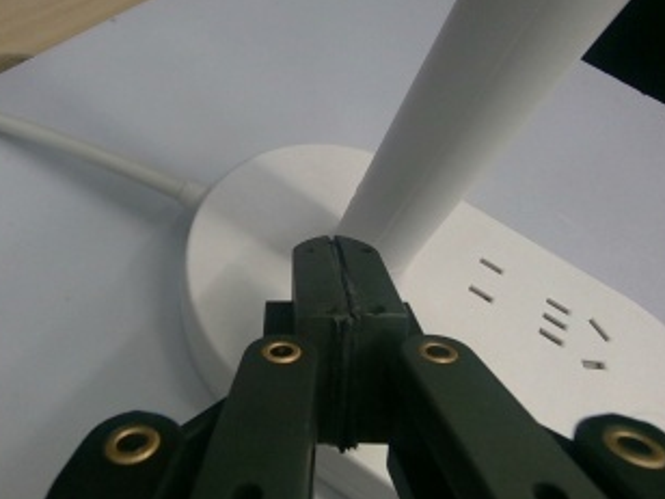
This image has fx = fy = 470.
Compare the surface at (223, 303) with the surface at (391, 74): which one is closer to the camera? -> The surface at (223, 303).
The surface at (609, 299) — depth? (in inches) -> Approx. 6.4 inches.
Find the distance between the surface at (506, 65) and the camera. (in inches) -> Approx. 3.0 inches.
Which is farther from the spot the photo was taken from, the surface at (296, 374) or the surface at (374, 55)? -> The surface at (374, 55).
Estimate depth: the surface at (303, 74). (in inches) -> Approx. 9.1 inches.
